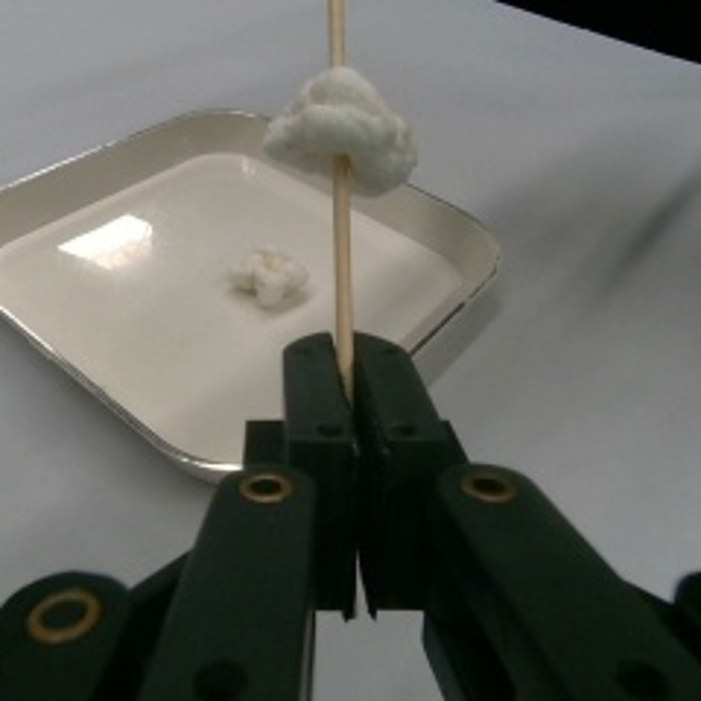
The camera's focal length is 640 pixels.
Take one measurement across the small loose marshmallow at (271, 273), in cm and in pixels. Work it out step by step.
True size ≈ 1.9 cm
Edge pixels: (258, 301), (281, 254)
Size in pixels = √((281 - 258)² + (301 - 254)²) = 52 px
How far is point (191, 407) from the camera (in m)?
0.185
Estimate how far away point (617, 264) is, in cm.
25.7
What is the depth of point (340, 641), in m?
0.143
